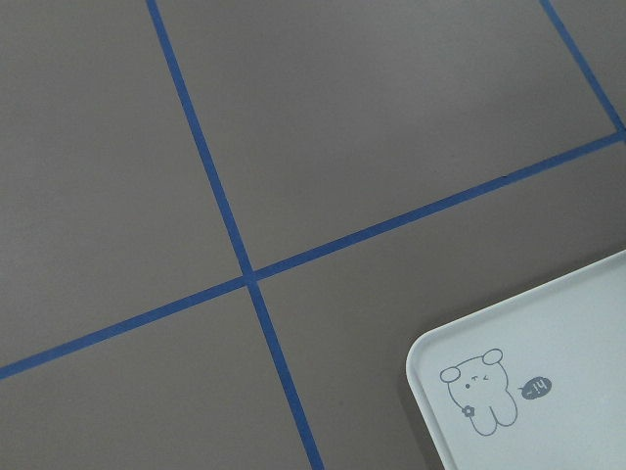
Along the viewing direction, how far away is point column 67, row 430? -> 388 millimetres
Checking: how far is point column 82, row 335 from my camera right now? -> 408 millimetres
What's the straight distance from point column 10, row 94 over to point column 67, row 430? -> 337 millimetres
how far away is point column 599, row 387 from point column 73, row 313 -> 472 millimetres
